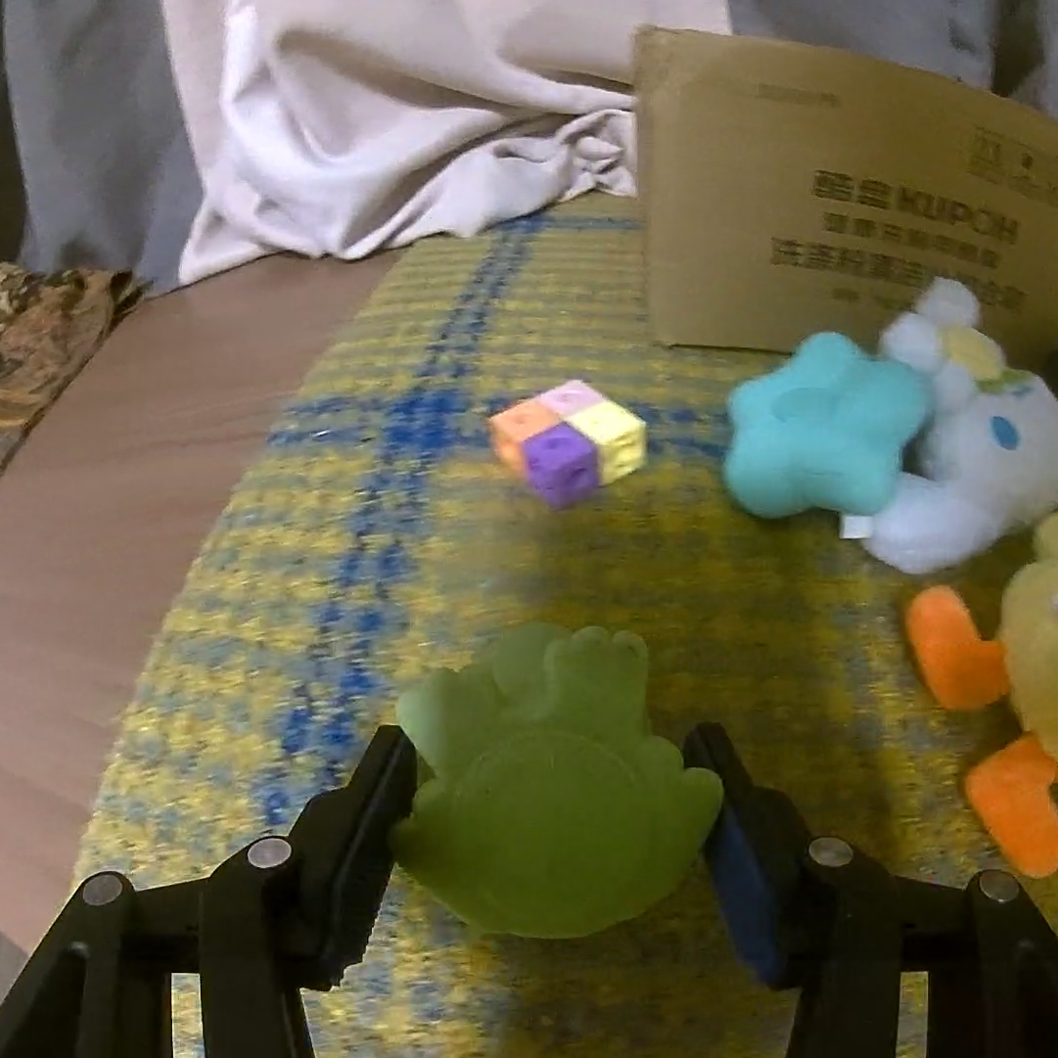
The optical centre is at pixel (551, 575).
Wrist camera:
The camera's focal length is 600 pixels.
What is the position of the white plush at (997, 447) in mm, measured from the camera along the axes x right, y down, z forward?
=> (146, -44, 150)
